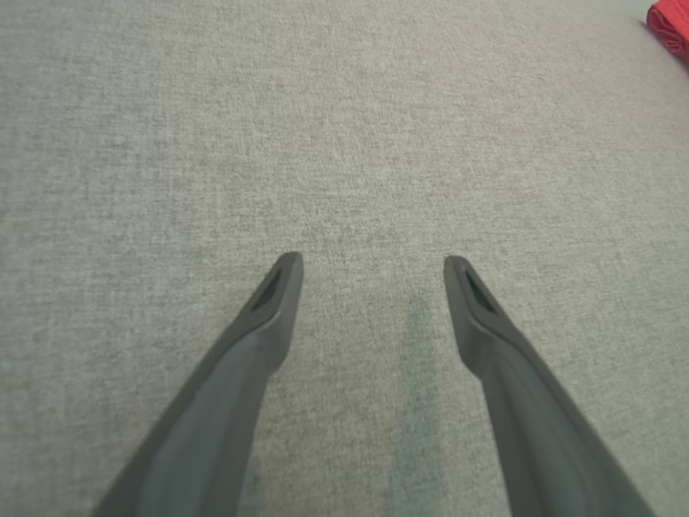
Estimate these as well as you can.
Pick the nearer of the spot at x=468, y=218 and the spot at x=660, y=217. Tell me briefly.
The spot at x=468, y=218 sits closer.
Is it the spot at x=348, y=445 or the spot at x=662, y=215 that's farther from the camera? Tell me briefly.
That would be the spot at x=662, y=215.
How far from the camera would you say the spot at x=478, y=100 is? Tell me briefly.
Around 15.9 cm.
